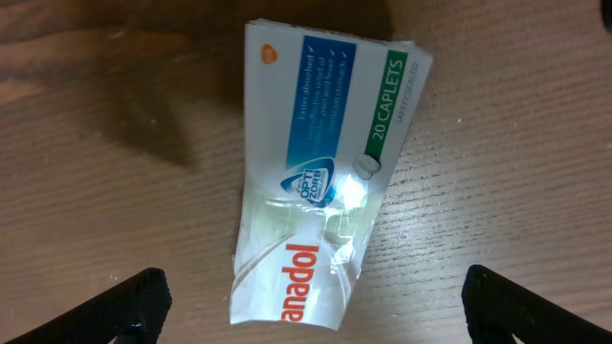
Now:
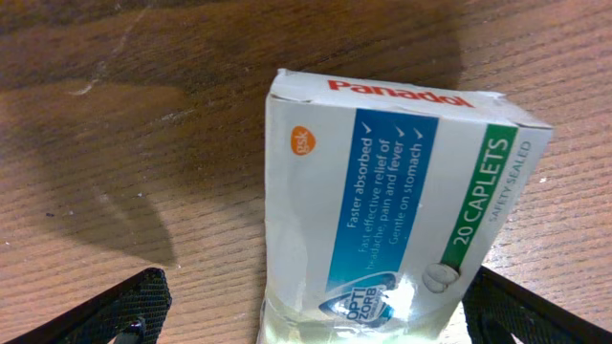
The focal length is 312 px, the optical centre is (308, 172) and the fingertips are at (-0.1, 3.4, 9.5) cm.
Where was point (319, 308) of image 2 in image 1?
[280, 185]
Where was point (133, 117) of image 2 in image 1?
[154, 57]
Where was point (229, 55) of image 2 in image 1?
[226, 13]
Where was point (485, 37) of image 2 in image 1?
[408, 7]
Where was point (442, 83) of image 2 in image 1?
[377, 37]
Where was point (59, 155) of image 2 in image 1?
[96, 85]
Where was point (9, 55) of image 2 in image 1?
[64, 7]
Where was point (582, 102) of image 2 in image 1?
[481, 59]
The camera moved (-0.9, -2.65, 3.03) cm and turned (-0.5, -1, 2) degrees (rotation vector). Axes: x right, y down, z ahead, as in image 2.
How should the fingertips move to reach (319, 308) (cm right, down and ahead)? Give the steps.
Match in image 1: (280, 185)
Lens distortion: small
Corrected for the turn = (280, 185) rotated by (0.5, 1, -2) degrees = (286, 183)
Shift in y = 183 - 308 = -125 px
Pixels from centre = 183 - 172 = 11 px
Depth = (focal length * move down - pixels from centre * move ahead) / shift = (312 * (-2.65) - 11 * 3.03) / (-125) = (-826.8 - 33.33) / (-125) = -860.13 / (-125) = 6.9 cm
Right of the camera = (x - centre x) * depth / focal length = (319 - 308) * 6.9 / 312 = 0.2 cm
Down from the camera = (y - centre y) * depth / focal length = (308 - 172) * 6.9 / 312 = 3.0 cm
Offset = (right, down, depth) - fingertips = (0.2, 3.0, 6.9) - (-0.1, 3.4, 9.5) = (0.3, -0.4, -2.6) cm
Is that point where the fingertips would close? maybe
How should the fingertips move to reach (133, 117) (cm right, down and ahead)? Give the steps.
Match in image 1: (154, 57)
Lens distortion: small
Corrected for the turn = (154, 57) rotated by (0.5, 1, -2) degrees = (156, 60)
Shift in y = 60 - 117 = -57 px
Pixels from centre = 60 - 172 = -112 px
Depth = (focal length * move down - pixels from centre * move ahead) / shift = (312 * (-2.65) - (-112) * 3.03) / (-57) = (-826.8 - (-339.36)) / (-57) = -487.44 / (-57) = 8.6 cm
Right of the camera = (x - centre x) * depth / focal length = (133 - 308) * 8.6 / 312 = -4.8 cm
Down from the camera = (y - centre y) * depth / focal length = (117 - 172) * 8.6 / 312 = -1.5 cm
Offset = (right, down, depth) - fingertips = (-4.8, -1.5, 8.6) - (-0.1, 3.4, 9.5) = (-4.7, -4.9, -0.9) cm
Is that point where the fingertips would close? no
